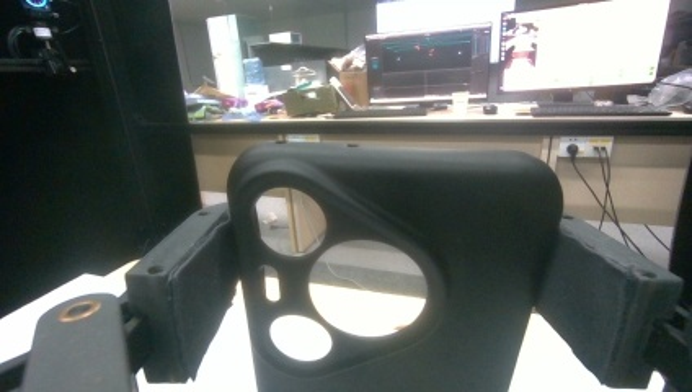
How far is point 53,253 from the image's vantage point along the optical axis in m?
1.253

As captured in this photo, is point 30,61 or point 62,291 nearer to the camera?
point 62,291

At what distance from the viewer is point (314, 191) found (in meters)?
0.081

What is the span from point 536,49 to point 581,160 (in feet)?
1.880

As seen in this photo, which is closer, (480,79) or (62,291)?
(62,291)

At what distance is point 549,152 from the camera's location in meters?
1.389

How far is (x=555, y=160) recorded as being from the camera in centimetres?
139.3

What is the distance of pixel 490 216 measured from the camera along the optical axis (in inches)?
3.13

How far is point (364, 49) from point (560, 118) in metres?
1.055

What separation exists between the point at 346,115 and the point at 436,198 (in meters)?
1.673

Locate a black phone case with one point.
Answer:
(392, 270)

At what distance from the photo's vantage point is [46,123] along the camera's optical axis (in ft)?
3.963

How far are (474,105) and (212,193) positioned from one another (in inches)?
59.18

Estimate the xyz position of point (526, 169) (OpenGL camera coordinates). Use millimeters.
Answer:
(39, 6, -77)

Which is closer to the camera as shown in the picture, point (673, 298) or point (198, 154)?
point (673, 298)

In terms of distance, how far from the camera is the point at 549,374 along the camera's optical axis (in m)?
0.356

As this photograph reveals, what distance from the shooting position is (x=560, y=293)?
0.271 feet

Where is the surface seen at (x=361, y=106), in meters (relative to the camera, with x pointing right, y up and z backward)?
(0.081, 0.465, -1.851)
